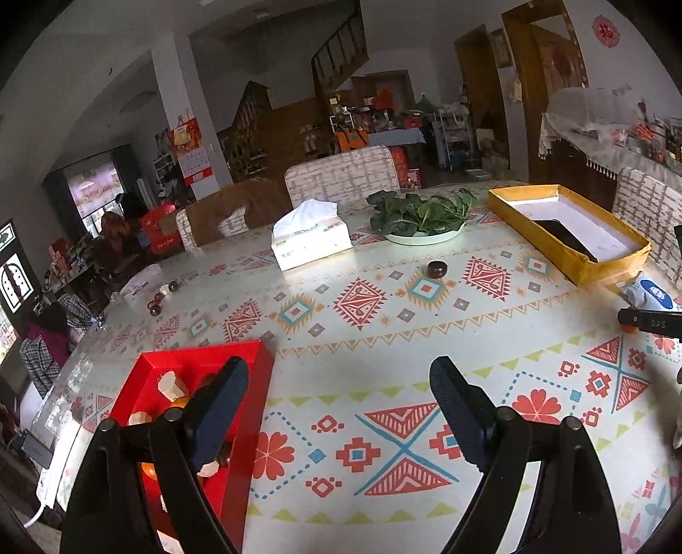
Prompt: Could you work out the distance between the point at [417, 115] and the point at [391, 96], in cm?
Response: About 47.5 centimeters.

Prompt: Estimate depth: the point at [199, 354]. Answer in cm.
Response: About 30.2 centimeters.

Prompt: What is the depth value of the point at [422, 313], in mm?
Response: About 307 millimeters.

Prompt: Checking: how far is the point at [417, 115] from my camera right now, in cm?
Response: About 232.5 centimeters.

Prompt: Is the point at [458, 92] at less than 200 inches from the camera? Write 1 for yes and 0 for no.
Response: 1

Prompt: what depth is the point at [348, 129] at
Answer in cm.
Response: About 236.3 centimeters.

